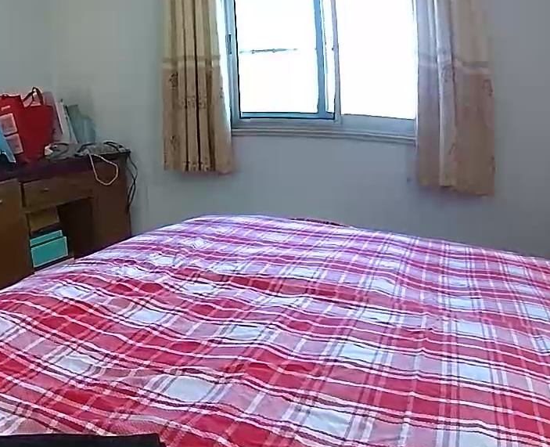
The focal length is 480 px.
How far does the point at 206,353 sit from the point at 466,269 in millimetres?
776

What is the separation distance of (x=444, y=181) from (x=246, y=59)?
121.0 cm

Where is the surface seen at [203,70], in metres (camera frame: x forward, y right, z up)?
(2.424, -0.334, 0.811)

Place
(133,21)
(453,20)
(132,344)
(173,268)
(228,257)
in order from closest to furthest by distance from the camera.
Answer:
(132,344) < (173,268) < (228,257) < (453,20) < (133,21)

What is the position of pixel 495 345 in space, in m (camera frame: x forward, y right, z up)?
(0.673, 0.346, -0.161)

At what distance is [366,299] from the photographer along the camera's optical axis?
0.85 meters

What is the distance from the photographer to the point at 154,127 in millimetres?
2663

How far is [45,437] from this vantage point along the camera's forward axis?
33.9cm

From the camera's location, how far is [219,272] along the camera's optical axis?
97.5 centimetres

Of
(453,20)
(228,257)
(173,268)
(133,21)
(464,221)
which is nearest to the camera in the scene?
(173,268)

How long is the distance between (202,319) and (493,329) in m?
0.48

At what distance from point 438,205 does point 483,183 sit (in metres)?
0.26

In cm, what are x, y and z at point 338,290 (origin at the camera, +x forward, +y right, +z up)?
(89.5, 11.9, -12.0)

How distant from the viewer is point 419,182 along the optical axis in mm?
2170

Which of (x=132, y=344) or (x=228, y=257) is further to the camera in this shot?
(x=228, y=257)

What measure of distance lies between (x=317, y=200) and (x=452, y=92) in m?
0.88

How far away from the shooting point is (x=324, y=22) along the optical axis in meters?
2.35

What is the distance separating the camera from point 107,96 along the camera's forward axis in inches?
107.35

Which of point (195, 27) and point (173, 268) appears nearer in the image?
point (173, 268)

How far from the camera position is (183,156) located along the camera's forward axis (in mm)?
2486

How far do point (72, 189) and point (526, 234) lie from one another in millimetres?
2208

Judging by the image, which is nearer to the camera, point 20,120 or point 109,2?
point 20,120

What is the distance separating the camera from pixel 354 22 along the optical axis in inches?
91.30
